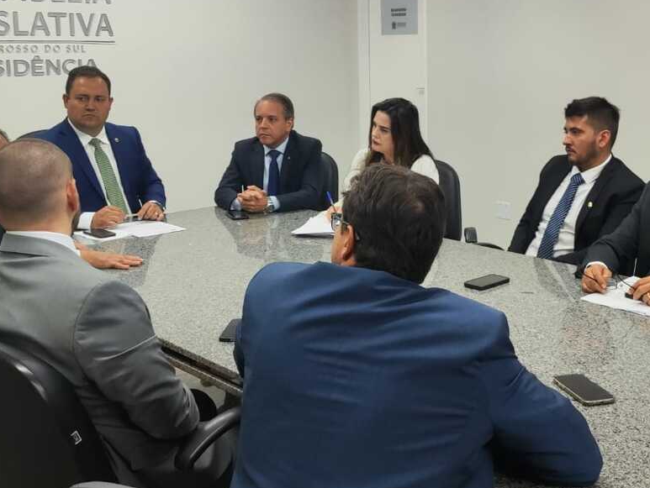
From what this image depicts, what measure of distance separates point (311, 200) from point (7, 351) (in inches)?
98.2

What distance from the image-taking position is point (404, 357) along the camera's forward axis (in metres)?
1.24

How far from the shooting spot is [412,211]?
1.38 m

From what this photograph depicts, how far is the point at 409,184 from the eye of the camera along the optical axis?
4.62 feet

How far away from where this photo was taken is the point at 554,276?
268 centimetres

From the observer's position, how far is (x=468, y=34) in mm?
5814

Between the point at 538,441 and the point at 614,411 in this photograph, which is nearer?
the point at 538,441

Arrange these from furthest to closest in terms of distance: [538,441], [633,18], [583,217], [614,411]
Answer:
[633,18] > [583,217] > [614,411] > [538,441]

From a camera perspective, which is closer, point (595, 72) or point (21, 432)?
point (21, 432)

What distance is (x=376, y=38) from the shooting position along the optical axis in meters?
6.67

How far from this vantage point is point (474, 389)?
4.17ft

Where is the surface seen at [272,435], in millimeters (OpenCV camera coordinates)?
(-81, 303, 1322)

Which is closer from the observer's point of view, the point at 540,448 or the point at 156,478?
the point at 540,448

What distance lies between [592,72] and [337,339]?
14.5 ft

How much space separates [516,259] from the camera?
2949 millimetres

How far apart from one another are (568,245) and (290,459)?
7.47 feet

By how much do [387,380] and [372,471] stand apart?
0.44 ft

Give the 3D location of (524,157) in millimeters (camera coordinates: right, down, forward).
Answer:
(1455, -630, 5681)

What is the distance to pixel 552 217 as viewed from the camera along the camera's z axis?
3.34 metres

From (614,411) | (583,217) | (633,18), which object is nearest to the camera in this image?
(614,411)

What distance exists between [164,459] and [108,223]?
1829 mm

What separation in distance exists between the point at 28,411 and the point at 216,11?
4736 millimetres

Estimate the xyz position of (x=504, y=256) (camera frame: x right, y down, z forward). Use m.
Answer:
(0.68, 0.05, 3.01)
